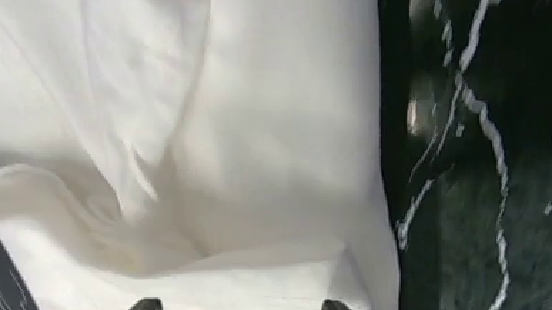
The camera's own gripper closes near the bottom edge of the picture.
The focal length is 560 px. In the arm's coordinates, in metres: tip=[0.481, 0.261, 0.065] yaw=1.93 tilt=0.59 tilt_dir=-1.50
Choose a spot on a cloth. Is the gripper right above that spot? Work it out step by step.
Cloth: at (213, 72)
Spot straight below the gripper: (302, 234)
Gap right in the image ≈ -0.030 m
Gap up in the image ≈ 0.044 m
Image right, in the arm's axes = (cos(yaw), sin(yaw)) = (cos(1.93), sin(1.93)) = (-0.352, 0.936)
Image up, in the arm's axes = (-sin(yaw), cos(yaw)) = (-0.936, -0.352)
Move = gap right × image right + gap up × image up = -0.030 × (-0.352, 0.936) + 0.044 × (-0.936, -0.352) = (-0.031, -0.044) m
Target = tip + move = (0.481, 0.261) + (-0.031, -0.044) = (0.450, 0.217) m
Distance to move = √((-0.031)² + (-0.044)²) = 0.054 m
Lined up (within 0.02 m)? 0.054 ≥ 0.02, so no
